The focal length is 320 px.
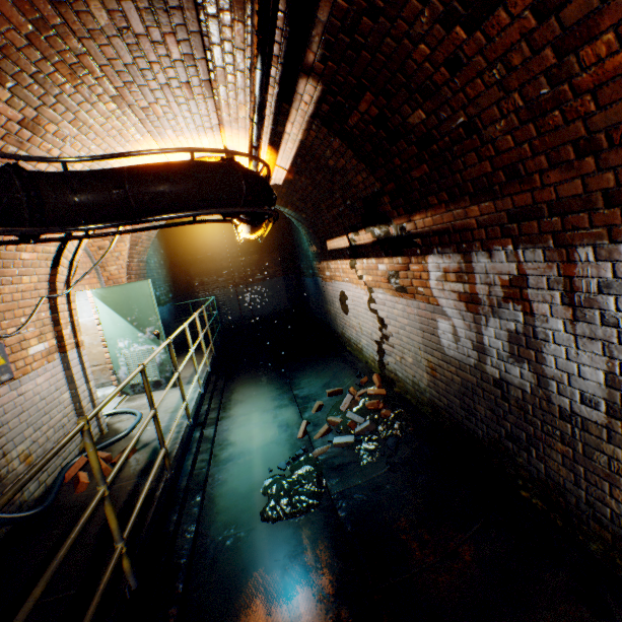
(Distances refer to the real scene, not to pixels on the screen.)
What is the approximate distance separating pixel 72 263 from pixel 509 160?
5160 millimetres

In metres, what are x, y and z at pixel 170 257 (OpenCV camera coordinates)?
(-5.15, -1.98, 11.89)

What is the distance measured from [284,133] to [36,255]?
3.34 m

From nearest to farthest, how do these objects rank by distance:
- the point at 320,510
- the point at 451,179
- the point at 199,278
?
the point at 451,179 → the point at 320,510 → the point at 199,278

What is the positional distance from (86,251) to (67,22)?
468 cm

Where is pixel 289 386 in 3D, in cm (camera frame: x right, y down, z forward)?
(-52, 183, 797)

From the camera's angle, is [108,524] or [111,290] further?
[111,290]

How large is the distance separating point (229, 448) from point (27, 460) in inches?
112

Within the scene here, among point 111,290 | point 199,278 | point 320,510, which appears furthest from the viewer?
point 199,278

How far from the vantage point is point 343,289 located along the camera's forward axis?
22.7 ft

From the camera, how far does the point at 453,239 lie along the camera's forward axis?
290 centimetres

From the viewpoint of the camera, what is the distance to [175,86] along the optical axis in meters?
2.91

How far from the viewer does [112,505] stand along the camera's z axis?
2.31 meters

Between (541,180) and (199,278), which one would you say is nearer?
(541,180)

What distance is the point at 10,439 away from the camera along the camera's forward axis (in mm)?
3319

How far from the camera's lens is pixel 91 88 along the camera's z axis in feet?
9.30

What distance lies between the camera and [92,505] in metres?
2.10

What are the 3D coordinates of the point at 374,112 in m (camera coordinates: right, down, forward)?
(0.54, -1.68, 2.72)

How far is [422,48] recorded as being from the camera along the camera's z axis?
1936 mm

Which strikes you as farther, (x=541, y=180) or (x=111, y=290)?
(x=111, y=290)

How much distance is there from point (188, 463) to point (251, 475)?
982 mm

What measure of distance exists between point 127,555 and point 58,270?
356cm

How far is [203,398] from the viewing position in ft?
23.7
